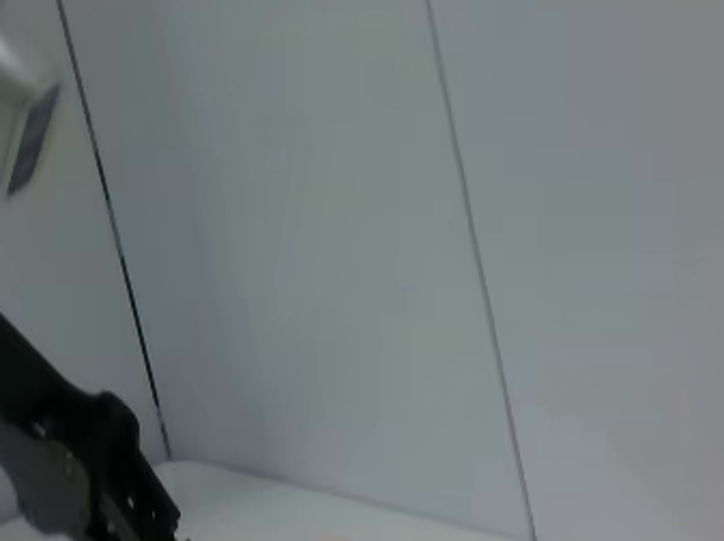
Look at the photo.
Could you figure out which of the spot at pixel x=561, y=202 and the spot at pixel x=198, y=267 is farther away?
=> the spot at pixel x=198, y=267
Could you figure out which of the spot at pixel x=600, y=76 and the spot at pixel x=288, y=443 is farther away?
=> the spot at pixel x=288, y=443
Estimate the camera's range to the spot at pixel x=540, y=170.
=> 0.621 m
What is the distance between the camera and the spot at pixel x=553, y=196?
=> 0.619 m
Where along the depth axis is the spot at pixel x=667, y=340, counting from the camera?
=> 0.591 m
